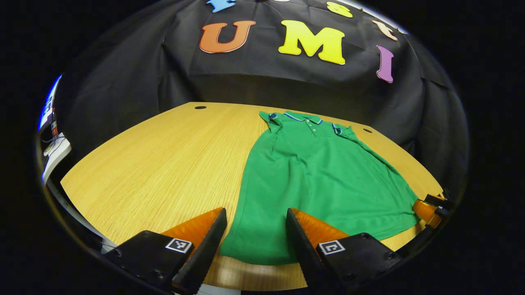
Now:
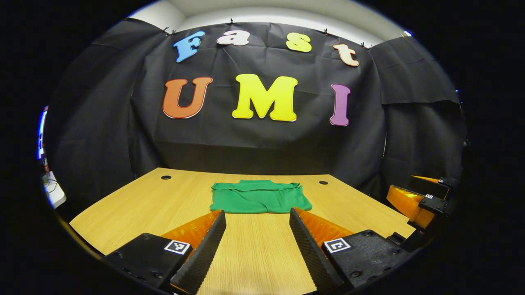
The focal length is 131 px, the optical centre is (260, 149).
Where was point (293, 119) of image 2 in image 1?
[342, 62]
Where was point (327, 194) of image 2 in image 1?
[375, 140]
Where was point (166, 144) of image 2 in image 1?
[201, 80]
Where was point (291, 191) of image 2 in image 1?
[343, 128]
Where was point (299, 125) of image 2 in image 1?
[347, 70]
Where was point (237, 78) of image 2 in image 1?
[282, 22]
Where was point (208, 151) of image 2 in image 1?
[250, 83]
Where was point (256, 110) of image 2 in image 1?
[304, 49]
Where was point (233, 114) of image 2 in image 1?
[280, 50]
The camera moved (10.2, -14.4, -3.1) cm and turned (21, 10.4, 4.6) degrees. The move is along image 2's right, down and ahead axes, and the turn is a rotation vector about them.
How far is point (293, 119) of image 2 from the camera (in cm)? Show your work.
In image 1: (342, 62)
Lens distortion: too large to triangulate
Estimated depth: about 66.3 cm
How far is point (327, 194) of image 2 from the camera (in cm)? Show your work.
In image 1: (375, 140)
Lens distortion: too large to triangulate
Estimated depth: about 49.4 cm
